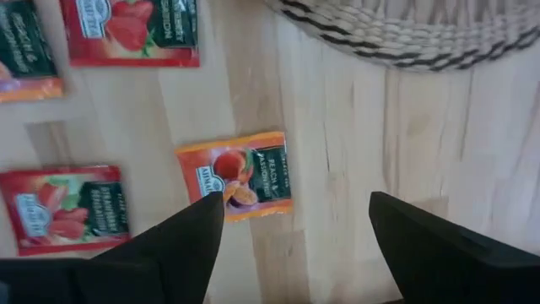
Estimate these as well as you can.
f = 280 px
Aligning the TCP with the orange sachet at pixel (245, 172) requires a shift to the left.
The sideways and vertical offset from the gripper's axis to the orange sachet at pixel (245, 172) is 0.03 m to the left and 0.03 m down.
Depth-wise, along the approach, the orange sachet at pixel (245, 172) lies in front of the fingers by 0.09 m.
